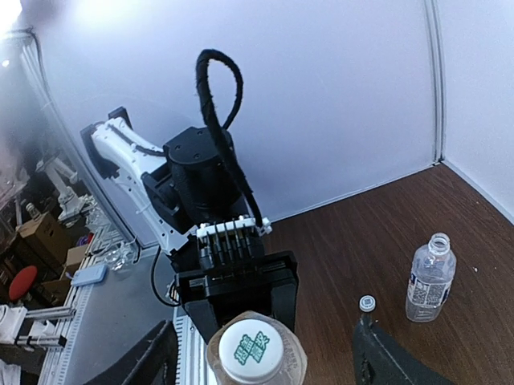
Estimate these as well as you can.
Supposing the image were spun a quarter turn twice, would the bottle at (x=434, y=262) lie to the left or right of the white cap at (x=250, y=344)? left
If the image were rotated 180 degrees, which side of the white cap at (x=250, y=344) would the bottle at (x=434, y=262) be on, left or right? left
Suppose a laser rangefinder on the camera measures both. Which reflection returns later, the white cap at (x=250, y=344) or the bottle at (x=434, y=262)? the bottle
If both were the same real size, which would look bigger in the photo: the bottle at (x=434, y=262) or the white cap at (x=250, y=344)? the white cap
